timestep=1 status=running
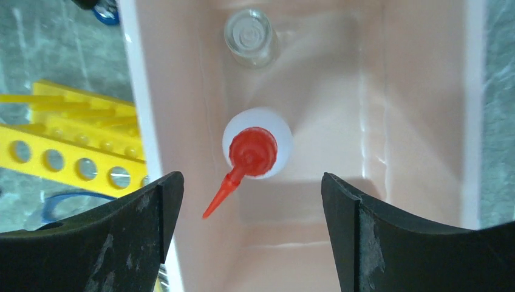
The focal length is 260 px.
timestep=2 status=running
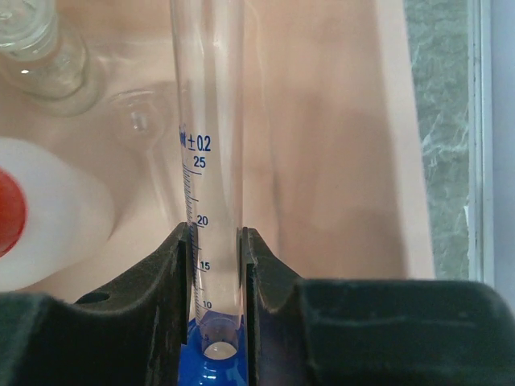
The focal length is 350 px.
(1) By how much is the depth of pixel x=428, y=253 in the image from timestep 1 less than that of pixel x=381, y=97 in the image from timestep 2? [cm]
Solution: 6 centimetres
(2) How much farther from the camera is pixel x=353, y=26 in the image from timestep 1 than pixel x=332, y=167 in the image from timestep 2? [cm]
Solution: 13 centimetres
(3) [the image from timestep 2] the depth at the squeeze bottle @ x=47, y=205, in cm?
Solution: Roughly 12 centimetres
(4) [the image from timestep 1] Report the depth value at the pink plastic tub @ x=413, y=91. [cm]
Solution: Roughly 22 centimetres
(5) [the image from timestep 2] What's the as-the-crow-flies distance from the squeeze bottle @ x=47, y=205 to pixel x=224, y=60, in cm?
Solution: Roughly 8 centimetres
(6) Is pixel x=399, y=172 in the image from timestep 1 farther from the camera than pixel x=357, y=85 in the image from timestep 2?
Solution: Yes
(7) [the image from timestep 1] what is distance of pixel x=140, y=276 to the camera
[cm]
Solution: Roughly 10 centimetres
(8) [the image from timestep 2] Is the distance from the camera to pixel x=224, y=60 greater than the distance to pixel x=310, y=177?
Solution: No
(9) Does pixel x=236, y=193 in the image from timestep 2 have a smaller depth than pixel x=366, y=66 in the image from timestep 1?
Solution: Yes
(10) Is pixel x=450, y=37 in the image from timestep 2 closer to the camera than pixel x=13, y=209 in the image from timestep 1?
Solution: Yes
